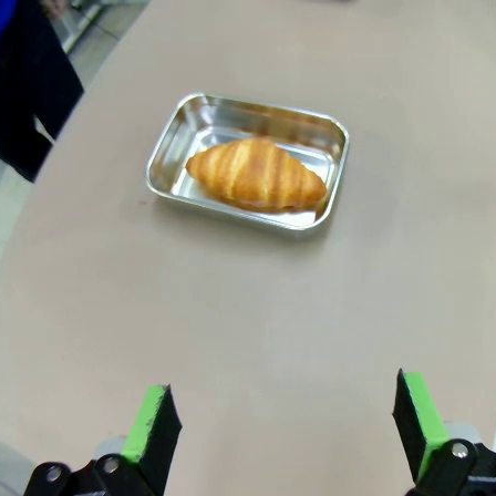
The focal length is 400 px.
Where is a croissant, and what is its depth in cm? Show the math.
Position in the image: (250, 174)
Opposite edges: (192, 174), (317, 174)
Size in the image = 317 - 192 = 125 px
Physical size ≈ 12.9 cm
Distance = focal length × physical size / size in the image = 400 × 12.9 / 125 = 41.3 cm
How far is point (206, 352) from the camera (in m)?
0.382
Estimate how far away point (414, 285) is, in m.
0.391
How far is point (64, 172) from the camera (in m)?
0.447
